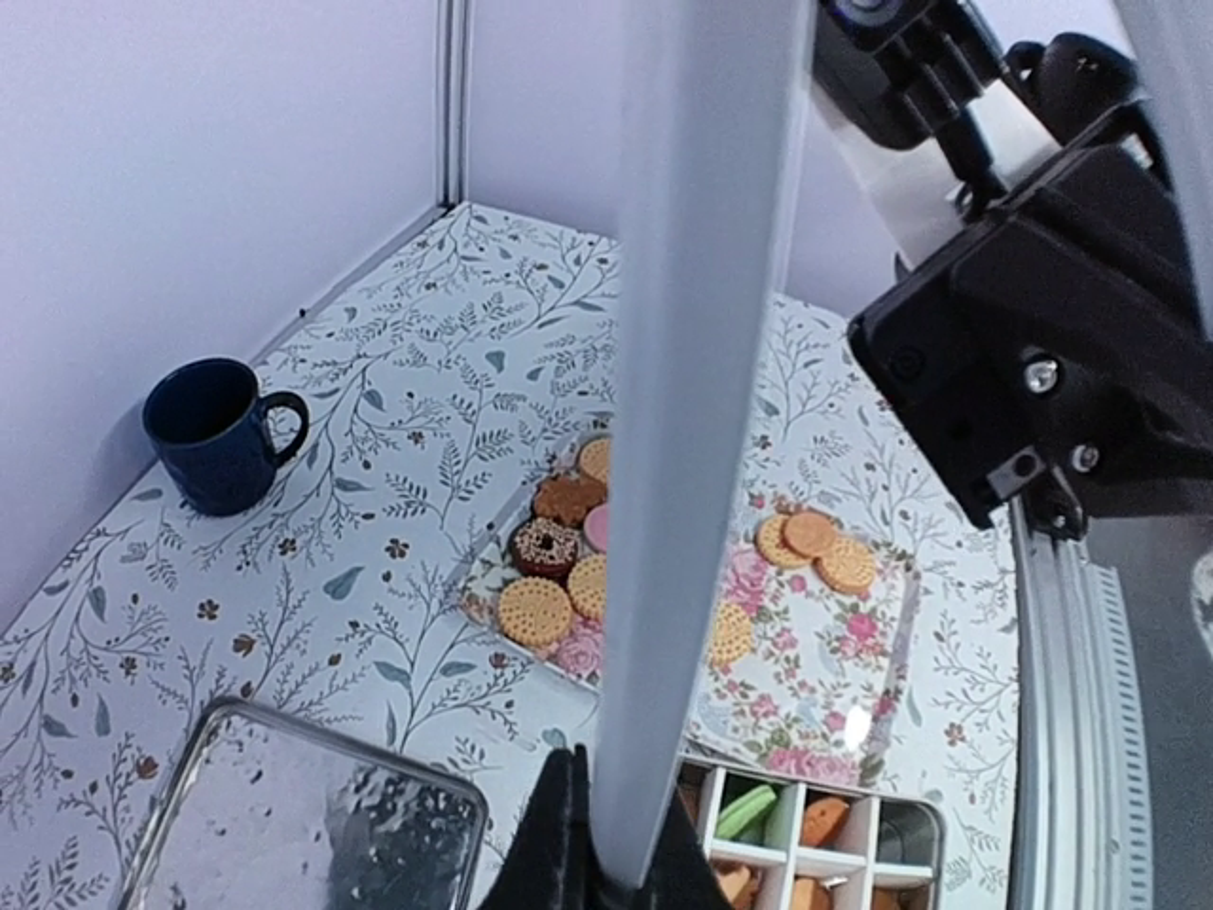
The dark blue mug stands 3.5in high.
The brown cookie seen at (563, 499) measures 1.8in across.
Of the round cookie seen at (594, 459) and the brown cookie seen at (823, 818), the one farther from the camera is the round cookie.
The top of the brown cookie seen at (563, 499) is 0.8in above the tabletop.
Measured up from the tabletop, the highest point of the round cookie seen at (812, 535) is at 0.7in.
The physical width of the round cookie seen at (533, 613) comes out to 1.8in.
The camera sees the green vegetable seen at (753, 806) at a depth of 11.6in.
